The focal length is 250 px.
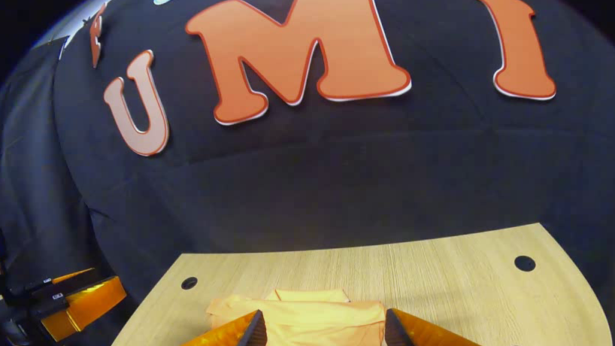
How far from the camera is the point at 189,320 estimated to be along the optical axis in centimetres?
38.5

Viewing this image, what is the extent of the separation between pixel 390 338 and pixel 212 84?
49.4 centimetres

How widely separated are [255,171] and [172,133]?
0.23 metres

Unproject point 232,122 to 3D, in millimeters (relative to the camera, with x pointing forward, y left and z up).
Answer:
(449, 145, 115)

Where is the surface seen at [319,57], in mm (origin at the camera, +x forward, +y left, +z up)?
(357, -16, 218)

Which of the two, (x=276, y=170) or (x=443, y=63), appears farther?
(x=276, y=170)

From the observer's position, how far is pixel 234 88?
0.41 m

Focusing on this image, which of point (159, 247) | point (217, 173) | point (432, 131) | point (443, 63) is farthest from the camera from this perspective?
point (159, 247)

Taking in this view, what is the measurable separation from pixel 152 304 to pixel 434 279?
688 mm

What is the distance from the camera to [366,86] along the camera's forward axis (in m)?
0.37

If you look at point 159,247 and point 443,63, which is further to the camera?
point 159,247

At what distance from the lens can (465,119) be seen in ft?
1.15

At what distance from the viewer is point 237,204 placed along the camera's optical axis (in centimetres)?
54.9

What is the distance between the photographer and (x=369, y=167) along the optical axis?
1.441 ft

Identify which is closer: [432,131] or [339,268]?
[432,131]

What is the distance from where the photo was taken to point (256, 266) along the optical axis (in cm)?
55.4

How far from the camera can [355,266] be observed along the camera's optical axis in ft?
1.55

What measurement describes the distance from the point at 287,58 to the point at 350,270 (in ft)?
1.58

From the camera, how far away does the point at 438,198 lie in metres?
0.44

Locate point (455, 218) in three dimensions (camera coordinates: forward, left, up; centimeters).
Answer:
(45.1, -32.6, -10.1)

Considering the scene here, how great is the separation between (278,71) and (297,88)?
0.156 feet

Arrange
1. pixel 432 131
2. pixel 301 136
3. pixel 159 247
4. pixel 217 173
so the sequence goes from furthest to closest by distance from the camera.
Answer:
pixel 159 247, pixel 217 173, pixel 301 136, pixel 432 131

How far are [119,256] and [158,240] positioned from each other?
179mm
